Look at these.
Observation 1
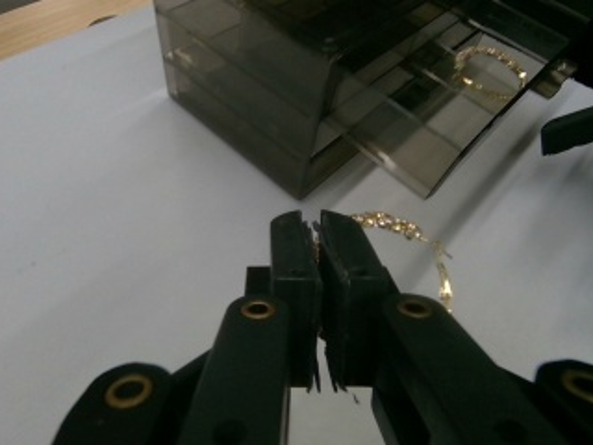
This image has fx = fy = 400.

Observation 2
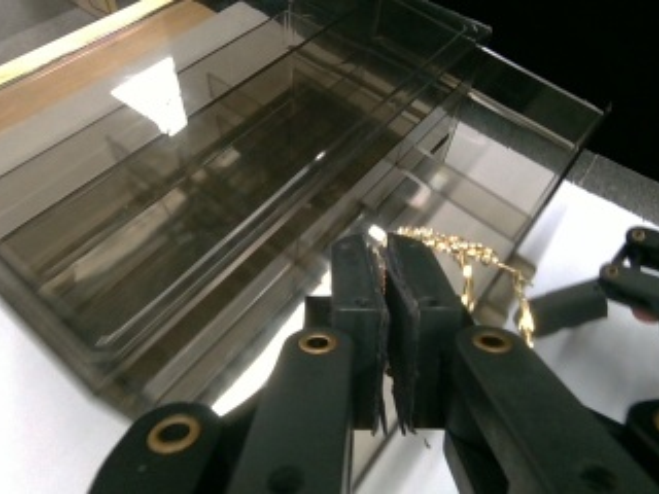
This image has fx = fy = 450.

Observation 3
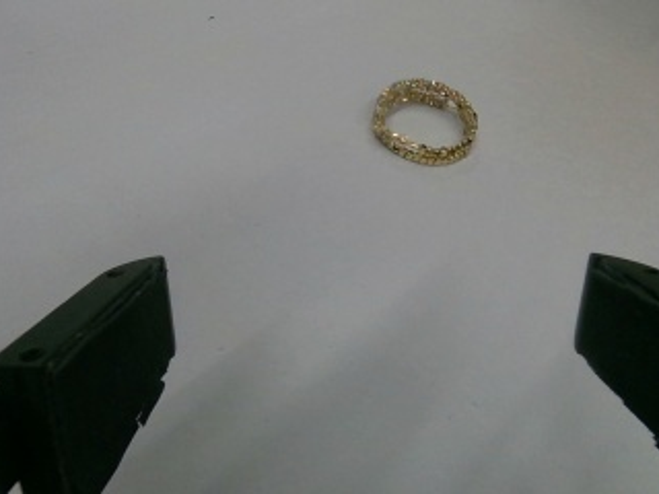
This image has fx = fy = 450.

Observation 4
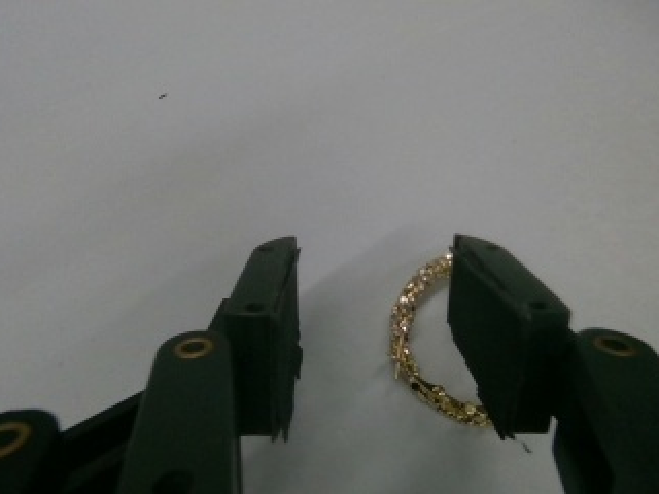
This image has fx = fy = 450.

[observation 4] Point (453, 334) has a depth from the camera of 11.8 cm.
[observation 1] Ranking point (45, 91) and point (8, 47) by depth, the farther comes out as point (8, 47).
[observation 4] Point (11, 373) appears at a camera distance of 11.2 cm.
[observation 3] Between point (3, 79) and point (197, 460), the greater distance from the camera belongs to point (3, 79).
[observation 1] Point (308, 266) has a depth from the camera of 8.2 cm.
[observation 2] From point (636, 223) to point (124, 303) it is 31.0 cm.
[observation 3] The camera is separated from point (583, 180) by 18.6 cm.
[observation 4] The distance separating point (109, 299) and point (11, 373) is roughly 2.9 cm.
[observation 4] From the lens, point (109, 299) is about 12.3 cm away.
